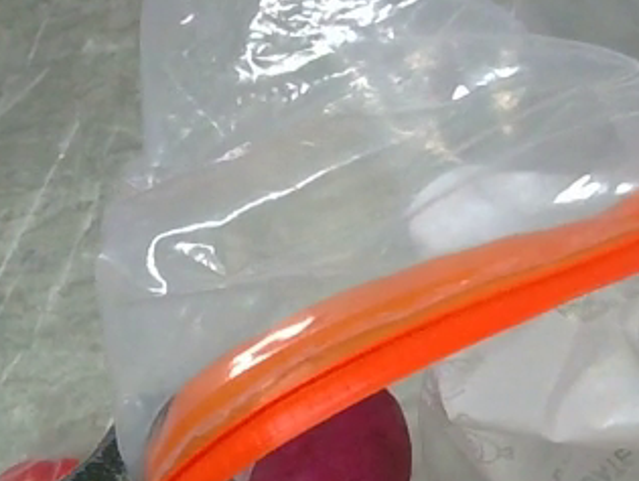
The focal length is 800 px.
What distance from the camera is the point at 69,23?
0.446 metres

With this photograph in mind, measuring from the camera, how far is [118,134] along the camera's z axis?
0.424 metres

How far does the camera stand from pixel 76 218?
42.0 centimetres

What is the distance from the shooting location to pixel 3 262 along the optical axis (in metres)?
0.425

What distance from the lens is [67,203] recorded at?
422 mm

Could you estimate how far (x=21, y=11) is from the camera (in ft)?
1.494

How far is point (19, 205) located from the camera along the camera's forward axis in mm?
429

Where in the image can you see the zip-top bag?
[364, 130]

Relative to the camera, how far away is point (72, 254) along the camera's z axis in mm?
416
